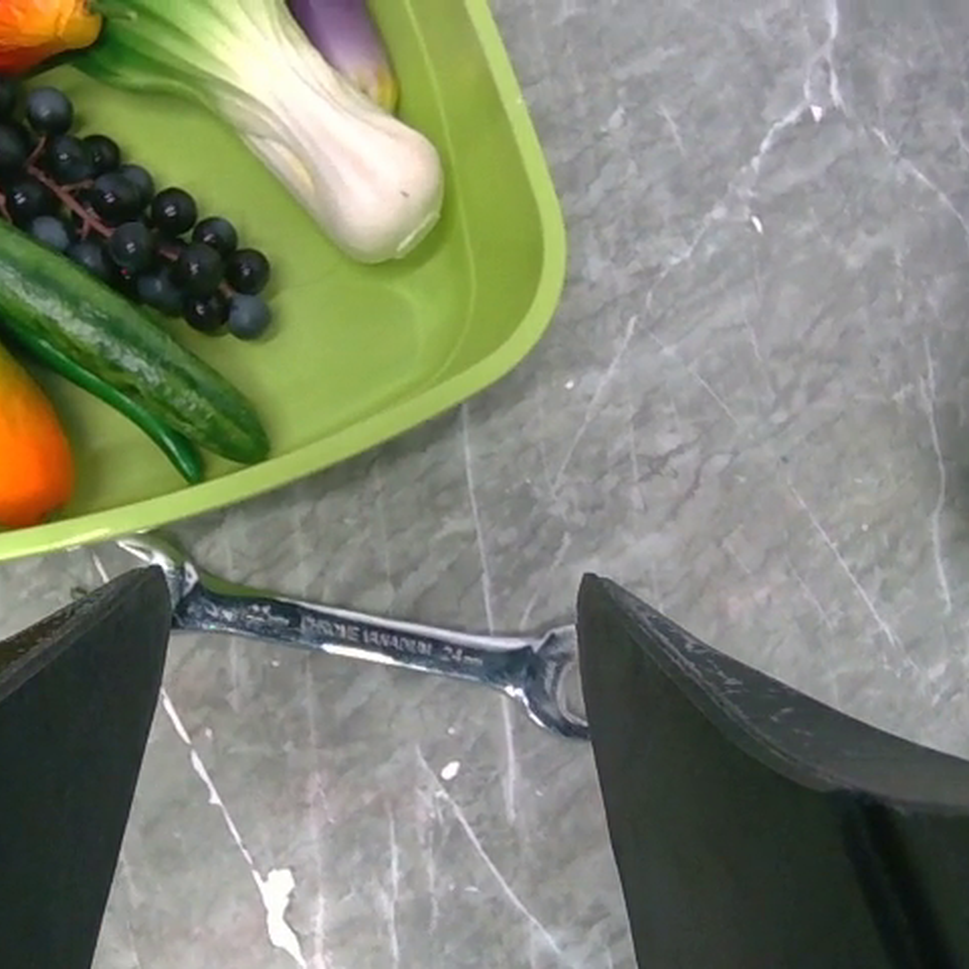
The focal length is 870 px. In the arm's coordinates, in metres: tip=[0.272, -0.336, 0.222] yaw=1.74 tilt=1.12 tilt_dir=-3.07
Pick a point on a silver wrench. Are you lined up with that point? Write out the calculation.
Silver wrench: pixel (519, 665)
Going straight down, the gripper lands at: (290, 646)
Gap right in the picture ~ 0.093 m
Gap up in the picture ~ -0.006 m
Picture right, in the arm's axes = (cos(yaw), sin(yaw)) = (cos(1.74), sin(1.74)) = (-0.168, 0.986)
Picture up, in the arm's axes = (-sin(yaw), cos(yaw)) = (-0.986, -0.168)
Move = gap right * picture right + gap up * picture up = 0.093 * (-0.168, 0.986) + (-0.006) * (-0.986, -0.168) = (-0.010, 0.093) m
New position = tip + move = (0.272, -0.336) + (-0.010, 0.093) = (0.262, -0.243) m
Distance to move = sqrt((-0.010)**2 + 0.093**2) = 0.094 m
Lined up (within 0.02 m)? 0.094 >= 0.02, so no
